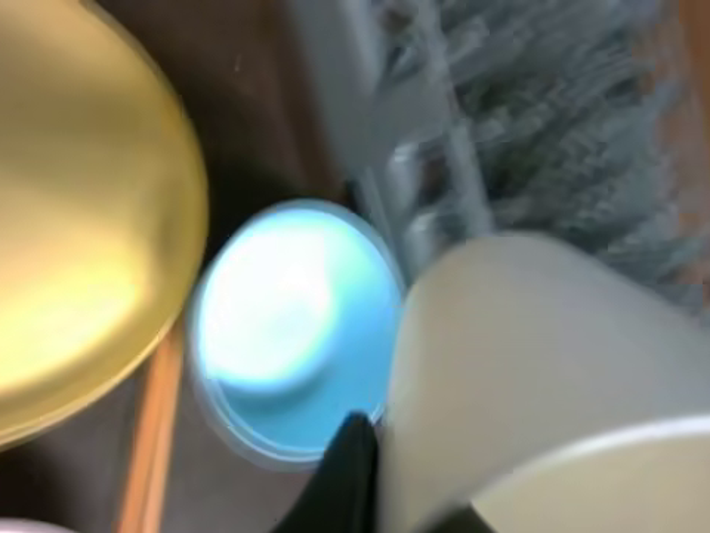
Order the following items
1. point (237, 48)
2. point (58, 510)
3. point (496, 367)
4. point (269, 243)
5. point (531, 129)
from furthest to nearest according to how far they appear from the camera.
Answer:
point (531, 129), point (237, 48), point (269, 243), point (58, 510), point (496, 367)

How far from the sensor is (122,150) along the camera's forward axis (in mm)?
227

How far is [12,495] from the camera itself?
0.626ft

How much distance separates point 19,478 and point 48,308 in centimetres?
6.7

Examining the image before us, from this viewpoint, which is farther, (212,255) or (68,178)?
(212,255)

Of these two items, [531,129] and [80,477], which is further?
[531,129]

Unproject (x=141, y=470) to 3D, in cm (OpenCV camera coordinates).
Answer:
(-9.7, 9.3, 22.2)

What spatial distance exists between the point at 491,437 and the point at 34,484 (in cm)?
20.9

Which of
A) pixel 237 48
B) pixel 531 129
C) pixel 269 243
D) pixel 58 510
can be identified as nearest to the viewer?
pixel 58 510

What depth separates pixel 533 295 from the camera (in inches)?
3.58

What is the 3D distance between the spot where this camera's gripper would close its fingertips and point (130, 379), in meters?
0.168

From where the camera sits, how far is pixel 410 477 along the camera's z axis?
0.065 m

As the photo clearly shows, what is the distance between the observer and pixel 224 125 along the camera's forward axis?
0.272 m

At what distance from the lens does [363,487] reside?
64 millimetres

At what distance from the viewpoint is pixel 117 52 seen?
0.707 feet

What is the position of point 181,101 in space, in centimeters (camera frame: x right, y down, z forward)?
(-9.2, -8.7, 25.7)

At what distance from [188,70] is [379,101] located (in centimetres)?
10.4

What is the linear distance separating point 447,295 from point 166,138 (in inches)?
7.01

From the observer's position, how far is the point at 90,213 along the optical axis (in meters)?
0.219

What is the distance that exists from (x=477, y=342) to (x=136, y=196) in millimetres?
198

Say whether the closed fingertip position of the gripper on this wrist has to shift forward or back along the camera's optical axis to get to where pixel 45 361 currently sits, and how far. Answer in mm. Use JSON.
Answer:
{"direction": "forward", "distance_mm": 105}

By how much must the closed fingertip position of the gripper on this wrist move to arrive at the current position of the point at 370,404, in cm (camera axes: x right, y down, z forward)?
(0.5, 4.0, 16.0)

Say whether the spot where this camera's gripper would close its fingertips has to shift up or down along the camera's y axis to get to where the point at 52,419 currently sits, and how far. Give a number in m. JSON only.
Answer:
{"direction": "down", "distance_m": 0.024}

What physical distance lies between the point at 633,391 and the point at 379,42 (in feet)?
0.795

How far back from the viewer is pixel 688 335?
0.075 metres

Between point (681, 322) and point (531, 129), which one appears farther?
point (531, 129)

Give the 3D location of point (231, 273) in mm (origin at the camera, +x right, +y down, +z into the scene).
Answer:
(-66, 4, 261)
